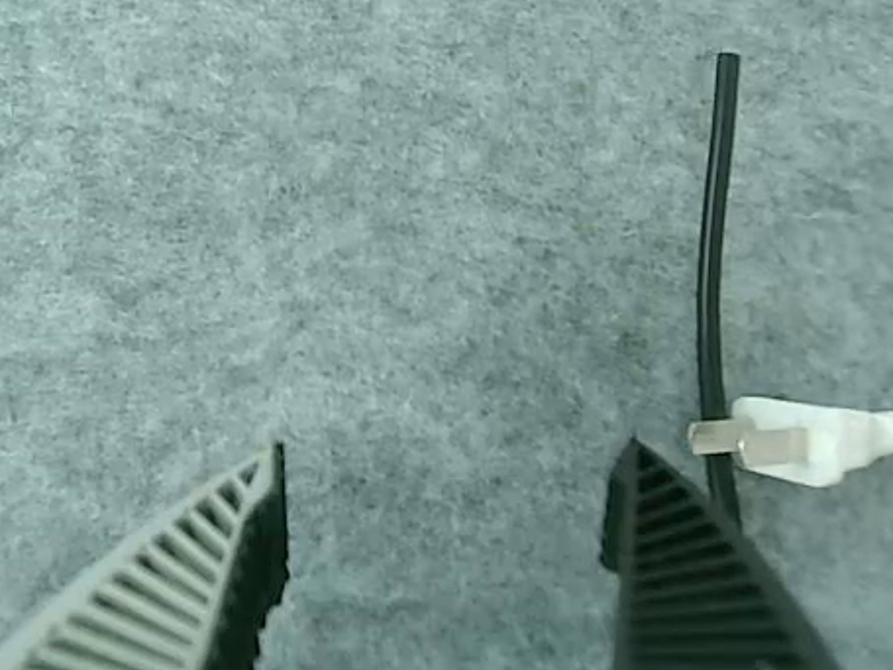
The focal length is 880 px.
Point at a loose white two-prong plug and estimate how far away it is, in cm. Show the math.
Location: (811, 443)
Endpoints: (810, 486), (816, 406)
Span in pixels = √((816 − 810)² + (486 − 406)²) = 80 px
True span ≈ 1.5 cm
Distance = focal length × true span / span in pixels = 880 × 1.5 / 80 = 16.5 cm
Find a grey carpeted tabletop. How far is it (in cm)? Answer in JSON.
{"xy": [244, 138], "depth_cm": 20.6}
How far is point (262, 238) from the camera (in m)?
0.19
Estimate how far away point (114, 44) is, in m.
0.21
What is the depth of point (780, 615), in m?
0.09
